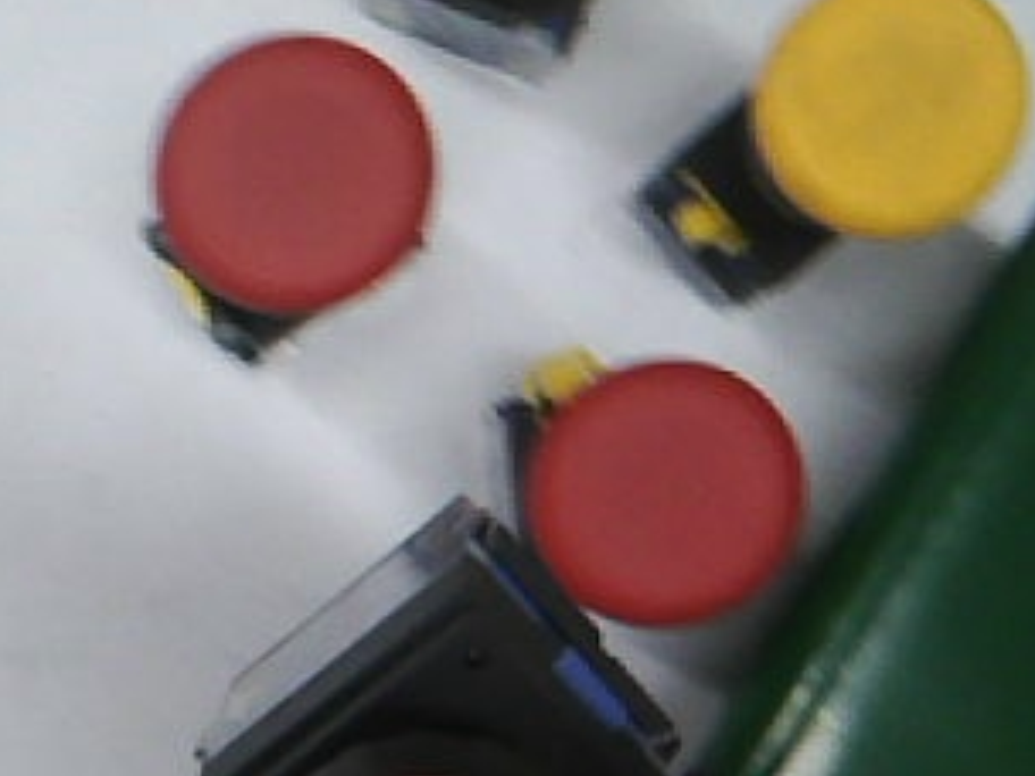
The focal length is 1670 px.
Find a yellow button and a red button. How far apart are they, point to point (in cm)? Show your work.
Yellow button: pixel (886, 114), depth ≈ 22.8 cm
Red button: pixel (297, 165), depth ≈ 22.2 cm
Offset across the image ≈ 8.0 cm
Depth offset = 22.8 − 22.2 = 0.6 cm
Distance = √(offset across the image² + depth offset²) = √(8.0² + 0.6²) = 8.0 cm
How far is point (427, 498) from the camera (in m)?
0.300
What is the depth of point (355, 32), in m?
0.299
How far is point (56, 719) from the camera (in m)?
0.297
